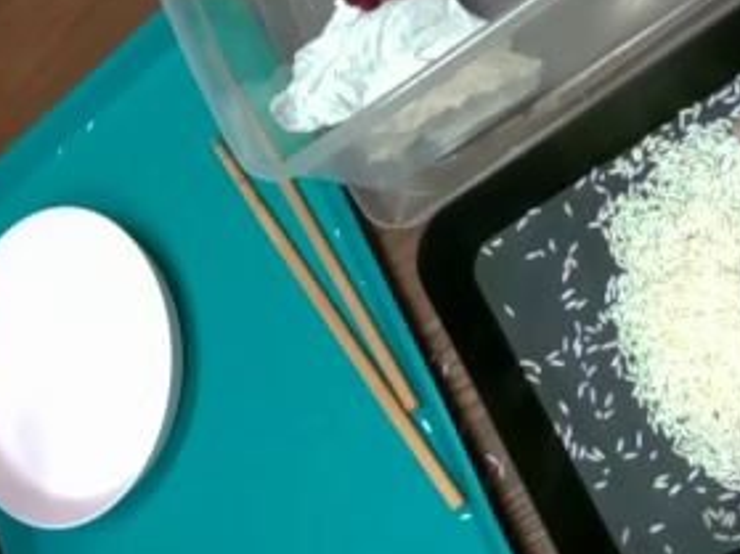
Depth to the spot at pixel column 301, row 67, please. In this image, the depth of the spot at pixel column 301, row 67 is roughly 394 millimeters.
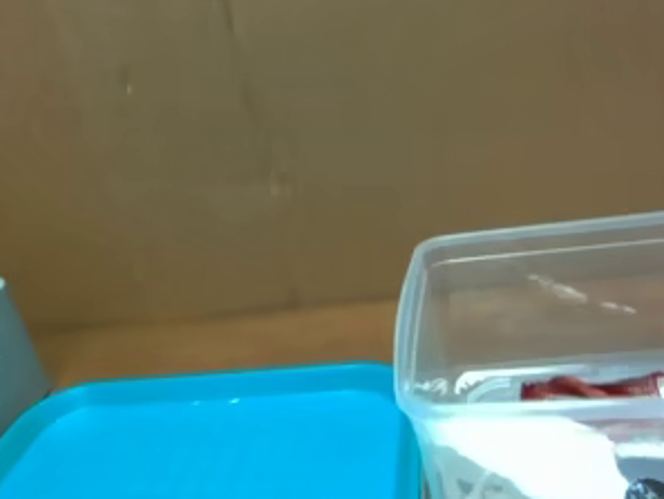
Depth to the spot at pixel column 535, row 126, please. In this image, the depth of the spot at pixel column 535, row 126 is roughly 574 millimeters.
